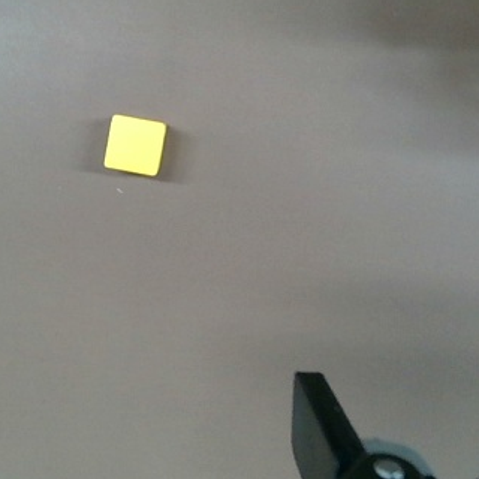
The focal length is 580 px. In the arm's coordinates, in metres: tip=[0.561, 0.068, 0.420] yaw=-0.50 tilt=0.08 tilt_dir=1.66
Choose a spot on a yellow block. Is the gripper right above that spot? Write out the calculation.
Yellow block: at (135, 142)
Spot straight below the gripper: (170, 213)
Offset right in the picture ≈ -0.030 m
Offset up in the picture ≈ 0.072 m
Picture right, in the arm's axes = (cos(yaw), sin(yaw)) = (cos(-0.50), sin(-0.50)) = (0.878, -0.479)
Picture up, in the arm's axes = (-sin(yaw), cos(yaw)) = (0.479, 0.878)
Move = offset right × picture right + offset up × picture up = -0.030 × (0.878, -0.479) + 0.072 × (0.479, 0.878) = (0.008, 0.078) m
Target = tip + move = (0.561, 0.068) + (0.008, 0.078) = (0.569, 0.146) m
Length of the move = √(0.008² + 0.078²) = 0.078 m
Lined up (within 0.02 m)? 0.078 ≥ 0.02, so no
